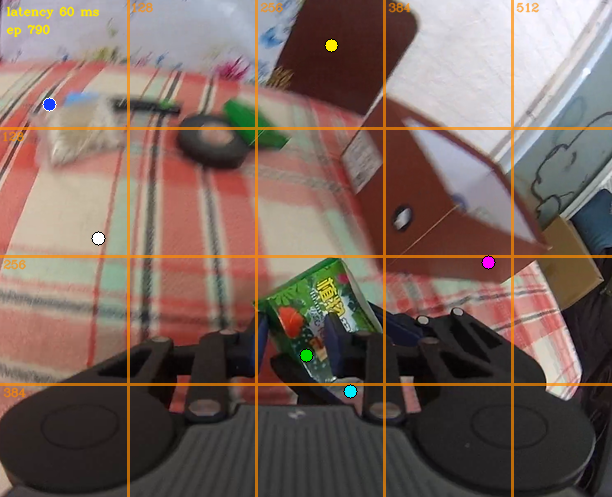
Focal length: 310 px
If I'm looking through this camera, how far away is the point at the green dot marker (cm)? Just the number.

13.5

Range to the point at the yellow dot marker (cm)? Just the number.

38.7

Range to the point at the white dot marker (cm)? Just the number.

16.7

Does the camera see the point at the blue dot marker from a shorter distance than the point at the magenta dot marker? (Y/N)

Y.

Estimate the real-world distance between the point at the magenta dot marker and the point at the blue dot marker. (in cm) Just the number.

50.2

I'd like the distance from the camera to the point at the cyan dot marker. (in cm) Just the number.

18.6

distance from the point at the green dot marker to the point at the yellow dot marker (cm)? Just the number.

43.7

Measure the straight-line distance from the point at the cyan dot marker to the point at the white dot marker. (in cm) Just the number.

19.5

